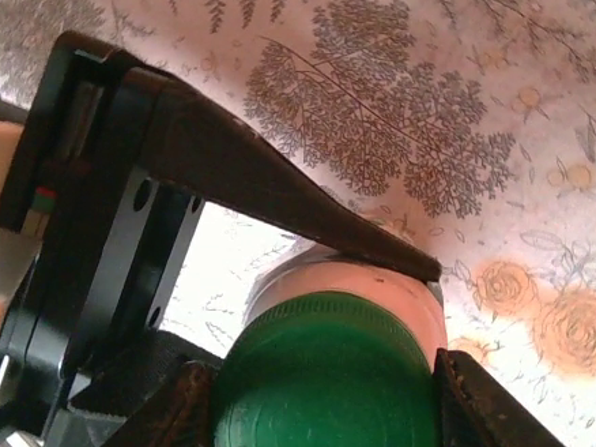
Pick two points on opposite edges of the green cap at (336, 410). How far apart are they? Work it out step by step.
True size ~ 3.8 cm
Edges: (212, 410), (436, 410)
Size in pixels = 436 - 212 = 224 px
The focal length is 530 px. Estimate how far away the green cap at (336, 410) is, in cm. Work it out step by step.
Distance = focal length * true size / size in pixels = 530 * 3.8 / 224 = 9.0 cm
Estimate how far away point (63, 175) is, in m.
0.114
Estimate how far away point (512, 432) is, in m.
0.065
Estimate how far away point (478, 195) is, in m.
0.276
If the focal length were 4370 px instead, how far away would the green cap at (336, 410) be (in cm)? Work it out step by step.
Distance = focal length * true size / size in pixels = 4370 * 3.8 / 224 = 74.1 cm
